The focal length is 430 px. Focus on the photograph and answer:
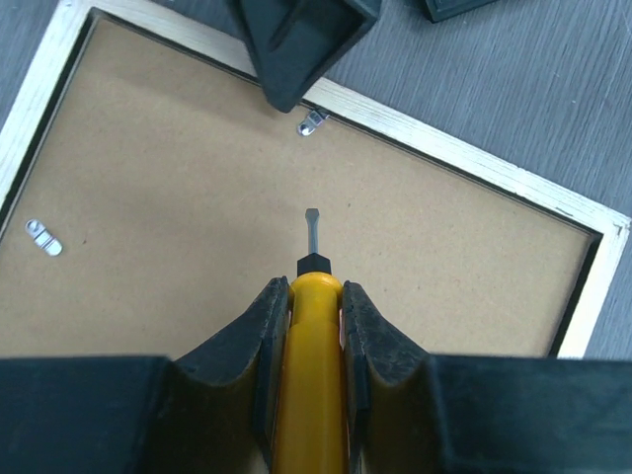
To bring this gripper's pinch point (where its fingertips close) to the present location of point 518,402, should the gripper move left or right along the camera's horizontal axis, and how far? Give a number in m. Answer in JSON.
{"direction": "right", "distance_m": 0.016}

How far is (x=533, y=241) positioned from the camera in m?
0.250

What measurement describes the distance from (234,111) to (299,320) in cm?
14.9

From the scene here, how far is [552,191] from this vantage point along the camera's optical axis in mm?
240

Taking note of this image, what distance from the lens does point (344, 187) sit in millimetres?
238

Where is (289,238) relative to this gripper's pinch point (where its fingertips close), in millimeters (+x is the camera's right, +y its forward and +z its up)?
(-13, 85, 18)

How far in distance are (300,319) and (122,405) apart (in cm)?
9.2

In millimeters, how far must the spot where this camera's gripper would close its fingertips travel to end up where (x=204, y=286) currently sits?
100

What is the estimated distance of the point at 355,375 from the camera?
67 millimetres

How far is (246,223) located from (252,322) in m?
0.135

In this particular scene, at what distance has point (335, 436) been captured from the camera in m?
0.093

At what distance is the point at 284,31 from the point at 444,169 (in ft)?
0.399

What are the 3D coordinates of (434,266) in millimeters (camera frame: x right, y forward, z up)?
(68, 243, -17)

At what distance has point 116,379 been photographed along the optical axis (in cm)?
3.3

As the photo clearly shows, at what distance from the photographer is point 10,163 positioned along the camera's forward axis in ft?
0.694

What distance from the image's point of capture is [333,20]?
16.4 centimetres

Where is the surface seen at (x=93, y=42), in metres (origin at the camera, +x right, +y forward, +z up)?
(-0.117, 0.224, 0.102)

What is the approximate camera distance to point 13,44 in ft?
0.754

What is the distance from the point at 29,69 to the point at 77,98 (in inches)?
1.41

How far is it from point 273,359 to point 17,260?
198 millimetres

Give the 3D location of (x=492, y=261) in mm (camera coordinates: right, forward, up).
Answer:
(103, 247, -14)

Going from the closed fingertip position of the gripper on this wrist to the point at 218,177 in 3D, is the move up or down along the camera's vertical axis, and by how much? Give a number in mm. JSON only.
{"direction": "up", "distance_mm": 51}

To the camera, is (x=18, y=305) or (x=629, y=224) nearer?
(x=18, y=305)
